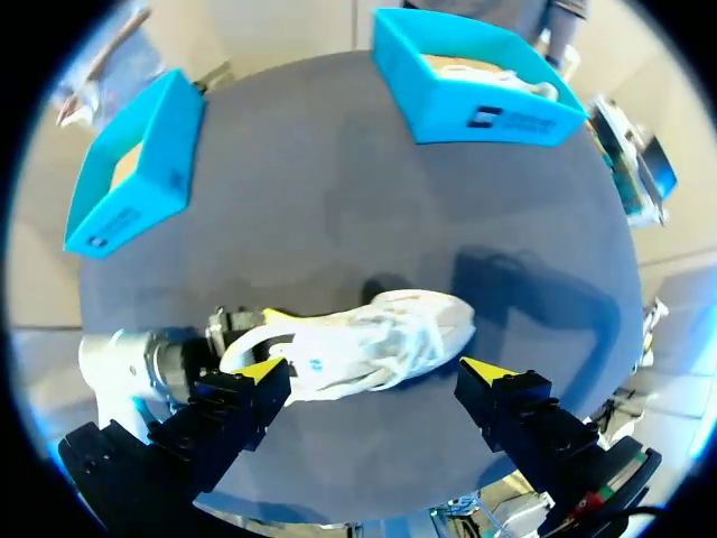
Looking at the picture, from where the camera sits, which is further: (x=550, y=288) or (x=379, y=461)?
(x=550, y=288)

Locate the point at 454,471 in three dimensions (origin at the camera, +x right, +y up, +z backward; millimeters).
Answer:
(137, -335, -283)

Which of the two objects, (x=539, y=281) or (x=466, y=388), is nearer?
(x=466, y=388)

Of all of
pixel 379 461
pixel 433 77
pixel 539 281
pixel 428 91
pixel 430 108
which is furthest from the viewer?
pixel 539 281

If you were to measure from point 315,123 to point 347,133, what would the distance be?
0.063 metres

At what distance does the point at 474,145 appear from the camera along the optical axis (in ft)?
1.139

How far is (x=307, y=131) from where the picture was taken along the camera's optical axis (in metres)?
0.330

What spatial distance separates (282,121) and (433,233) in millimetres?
325

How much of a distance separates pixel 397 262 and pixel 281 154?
0.253 metres

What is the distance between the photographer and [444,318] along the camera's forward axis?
243 millimetres

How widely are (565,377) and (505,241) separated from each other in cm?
29.9

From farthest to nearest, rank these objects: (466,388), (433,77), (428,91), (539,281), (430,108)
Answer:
(539,281) → (430,108) → (428,91) → (433,77) → (466,388)

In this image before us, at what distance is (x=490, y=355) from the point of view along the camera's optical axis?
1.014 ft

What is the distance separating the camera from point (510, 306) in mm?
319

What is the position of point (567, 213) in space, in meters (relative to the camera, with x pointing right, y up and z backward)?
(0.394, 0.127, -0.349)

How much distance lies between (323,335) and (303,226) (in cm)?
16.9

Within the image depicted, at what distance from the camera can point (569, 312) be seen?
1.072 feet

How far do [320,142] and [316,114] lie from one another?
0.071 metres

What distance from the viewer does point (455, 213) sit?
0.328 m

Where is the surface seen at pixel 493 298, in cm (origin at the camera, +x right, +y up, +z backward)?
(17.7, -3.4, -31.8)

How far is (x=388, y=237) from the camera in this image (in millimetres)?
317

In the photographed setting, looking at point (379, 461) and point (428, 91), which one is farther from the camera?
point (379, 461)

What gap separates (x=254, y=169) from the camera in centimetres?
31.7
